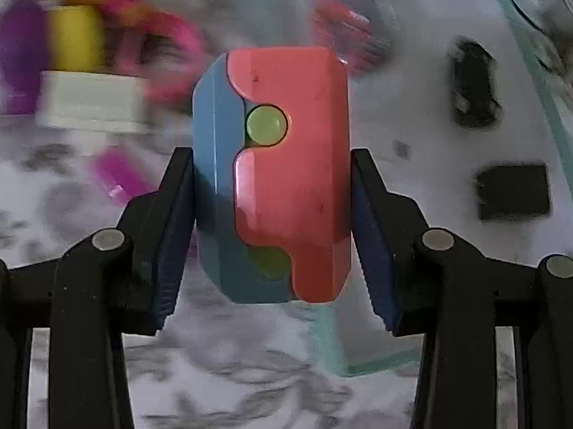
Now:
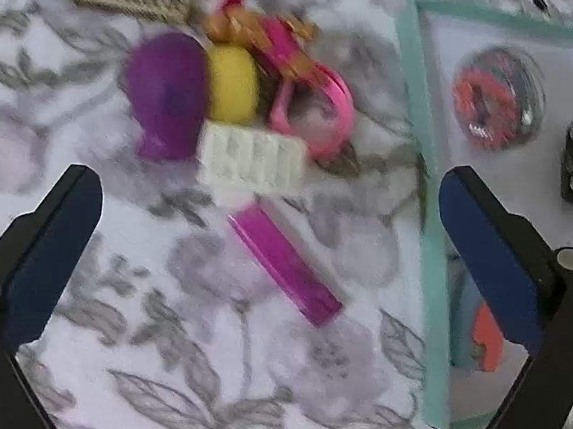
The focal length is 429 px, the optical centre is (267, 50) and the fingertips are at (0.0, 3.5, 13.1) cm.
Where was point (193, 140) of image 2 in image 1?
[38, 90]
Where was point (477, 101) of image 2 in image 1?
[329, 29]
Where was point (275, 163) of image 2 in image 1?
[114, 101]
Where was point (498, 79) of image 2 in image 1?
[345, 4]
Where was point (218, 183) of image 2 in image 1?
[70, 128]
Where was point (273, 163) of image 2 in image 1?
[113, 102]
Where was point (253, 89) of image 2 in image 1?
[98, 41]
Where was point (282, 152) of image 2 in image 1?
[118, 89]
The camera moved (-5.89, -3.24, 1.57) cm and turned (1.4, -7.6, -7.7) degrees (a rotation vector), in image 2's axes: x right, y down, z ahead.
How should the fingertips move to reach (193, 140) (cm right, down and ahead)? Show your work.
Match in image 1: (38, 90)
Lens distortion: too large to triangulate
Estimated depth ≈ 21.6 cm
Right of the camera ≈ -3.8 cm
Down from the camera ≈ 4.7 cm
From the fingertips = (right, down, depth) − fingertips = (-3.8, 4.7, 21.6) − (0.0, 3.5, 13.1) = (-3.8, 1.2, 8.5) cm
Between the fingers? no
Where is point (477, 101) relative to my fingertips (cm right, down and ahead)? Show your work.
Match in image 1: (329, 29)
Lens distortion: too large to triangulate
Estimated depth ≈ 25.3 cm
Right of the camera ≈ 13.6 cm
Down from the camera ≈ 3.3 cm
From the fingertips = (right, down, depth) − fingertips = (13.6, 3.3, 25.3) − (0.0, 3.5, 13.1) = (13.6, -0.2, 12.2) cm
Between the fingers? no
